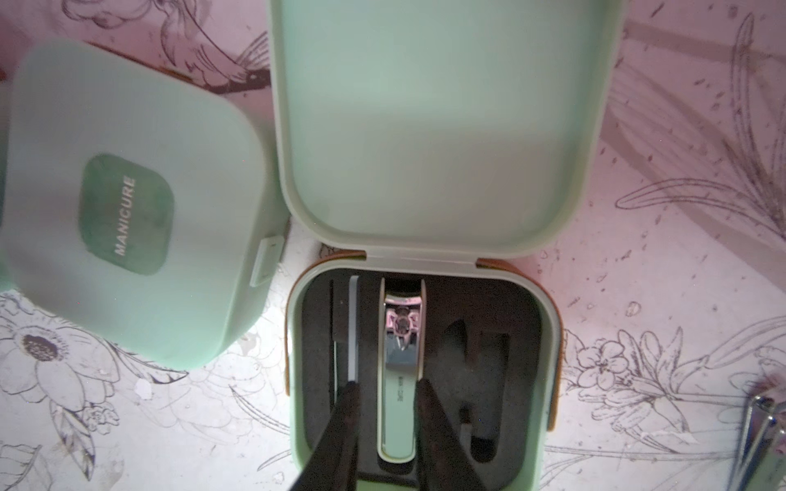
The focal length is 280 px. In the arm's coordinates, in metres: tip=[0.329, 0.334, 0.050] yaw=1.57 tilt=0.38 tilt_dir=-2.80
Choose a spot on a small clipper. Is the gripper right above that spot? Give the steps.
Small clipper: pixel (402, 304)
Where the gripper would land: (390, 387)
Error right in the image ≈ 0.003 m
Error up in the image ≈ 0.028 m
Image right, in the arm's axes = (cos(yaw), sin(yaw)) = (cos(1.57), sin(1.57)) = (0.001, 1.000)
Image up, in the arm's axes = (-sin(yaw), cos(yaw)) = (-1.000, 0.001)
Move = error right · image right + error up · image up = 0.003 · (0.001, 1.000) + 0.028 · (-1.000, 0.001) = (-0.028, 0.003) m
Goal = tip + move = (0.329, 0.334) + (-0.028, 0.003) = (0.301, 0.337) m
Length of the move = √((-0.028)² + 0.003²) = 0.028 m
Lined up (within 0.02 m)? 0.028 ≥ 0.02, so no
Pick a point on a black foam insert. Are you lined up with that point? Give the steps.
Black foam insert: pixel (484, 326)
Where the gripper would land: (390, 387)
Error right in the image ≈ 0.035 m
Error up in the image ≈ 0.018 m
Image right, in the arm's axes = (cos(yaw), sin(yaw)) = (cos(1.57), sin(1.57)) = (0.001, 1.000)
Image up, in the arm's axes = (-sin(yaw), cos(yaw)) = (-1.000, 0.001)
Move = error right · image right + error up · image up = 0.035 · (0.001, 1.000) + 0.018 · (-1.000, 0.001) = (-0.018, 0.035) m
Goal = tip + move = (0.329, 0.334) + (-0.018, 0.035) = (0.311, 0.369) m
Length of the move = √((-0.018)² + 0.035²) = 0.039 m
Lined up (within 0.02 m)? 0.039 ≥ 0.02, so no
